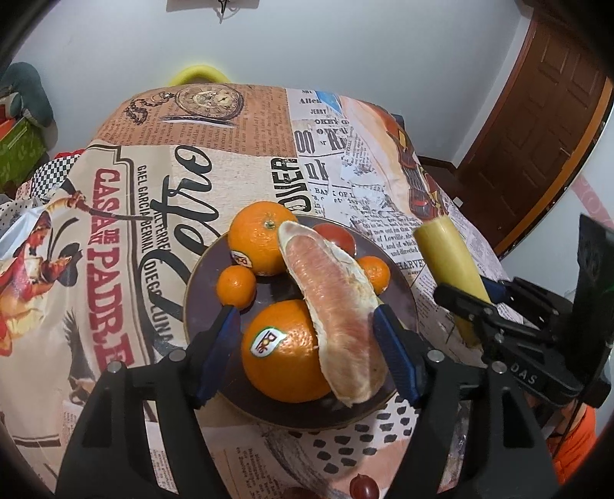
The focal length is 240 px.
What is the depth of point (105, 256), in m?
0.167
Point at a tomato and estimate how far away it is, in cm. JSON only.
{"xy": [333, 233], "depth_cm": 19.1}
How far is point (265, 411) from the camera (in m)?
0.122
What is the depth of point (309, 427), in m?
0.118
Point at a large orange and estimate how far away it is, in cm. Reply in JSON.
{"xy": [280, 342], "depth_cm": 11.7}
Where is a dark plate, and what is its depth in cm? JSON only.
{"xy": [322, 413], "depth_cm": 12.9}
